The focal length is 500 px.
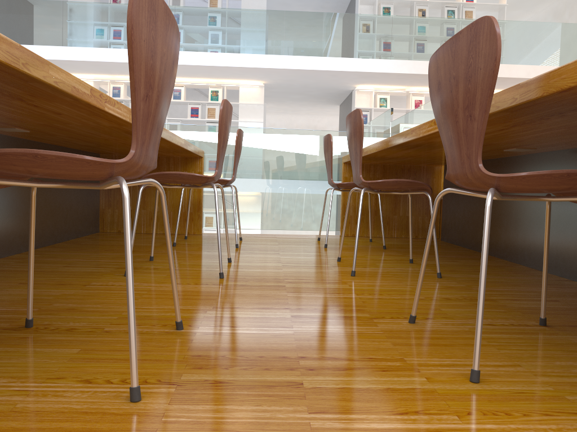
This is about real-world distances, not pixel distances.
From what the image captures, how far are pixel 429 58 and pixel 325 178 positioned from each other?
5.65 metres

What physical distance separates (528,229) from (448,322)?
1.35 m

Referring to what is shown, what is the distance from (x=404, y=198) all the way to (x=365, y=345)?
278 centimetres

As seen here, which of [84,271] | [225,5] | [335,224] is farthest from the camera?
[225,5]

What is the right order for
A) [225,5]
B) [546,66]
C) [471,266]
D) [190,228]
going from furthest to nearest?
[225,5], [546,66], [190,228], [471,266]

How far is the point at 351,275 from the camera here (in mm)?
2045

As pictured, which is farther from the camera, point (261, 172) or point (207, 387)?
point (261, 172)

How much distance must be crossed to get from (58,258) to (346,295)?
55.0 inches

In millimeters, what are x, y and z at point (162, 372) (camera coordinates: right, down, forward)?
(-237, 295, 942)

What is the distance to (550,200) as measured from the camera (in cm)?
112

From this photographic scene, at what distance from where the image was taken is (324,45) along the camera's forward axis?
8399 millimetres

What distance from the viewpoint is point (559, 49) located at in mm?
8567

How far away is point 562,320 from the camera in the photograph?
1.42m

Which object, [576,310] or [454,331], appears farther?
[576,310]

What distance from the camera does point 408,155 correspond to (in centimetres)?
281

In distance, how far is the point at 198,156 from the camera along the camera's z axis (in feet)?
11.5

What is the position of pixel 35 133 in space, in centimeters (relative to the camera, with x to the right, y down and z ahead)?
(-109, -35, 215)

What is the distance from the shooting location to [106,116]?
154cm

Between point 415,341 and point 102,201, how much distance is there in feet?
9.52

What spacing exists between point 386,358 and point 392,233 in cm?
283

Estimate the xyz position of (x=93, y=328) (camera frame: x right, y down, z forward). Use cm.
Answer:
(-47, 27, 121)

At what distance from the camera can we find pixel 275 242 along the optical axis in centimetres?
322

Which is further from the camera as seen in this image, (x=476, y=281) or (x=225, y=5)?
(x=225, y=5)
